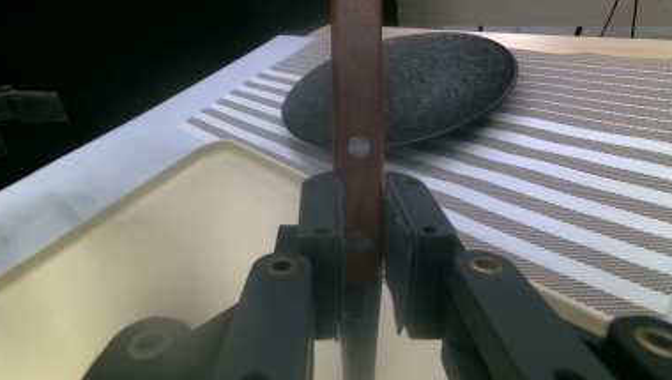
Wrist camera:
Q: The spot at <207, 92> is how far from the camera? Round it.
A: About 51 cm
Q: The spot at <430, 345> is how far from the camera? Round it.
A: About 18 cm
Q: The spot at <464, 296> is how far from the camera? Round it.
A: About 7 cm
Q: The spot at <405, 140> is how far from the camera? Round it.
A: About 28 cm
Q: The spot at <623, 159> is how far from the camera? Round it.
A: About 24 cm
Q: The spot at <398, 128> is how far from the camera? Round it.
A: About 31 cm
